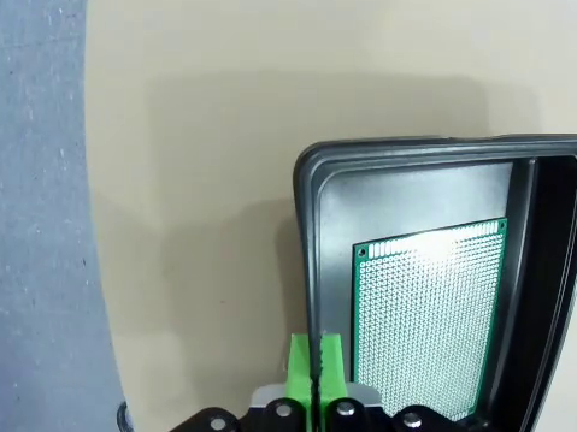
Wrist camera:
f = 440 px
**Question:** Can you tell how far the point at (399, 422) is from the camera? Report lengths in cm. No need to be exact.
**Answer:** It's 10 centimeters away.

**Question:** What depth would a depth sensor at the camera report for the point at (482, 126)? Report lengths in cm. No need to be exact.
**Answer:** 19 centimeters or so.

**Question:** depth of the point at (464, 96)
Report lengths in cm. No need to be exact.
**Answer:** It's roughly 18 centimeters from the lens.

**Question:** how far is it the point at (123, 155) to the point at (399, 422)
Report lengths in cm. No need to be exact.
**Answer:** Approximately 12 centimeters.

